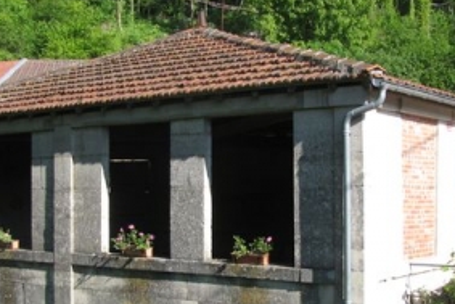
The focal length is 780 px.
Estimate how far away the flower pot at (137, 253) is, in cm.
1000.0
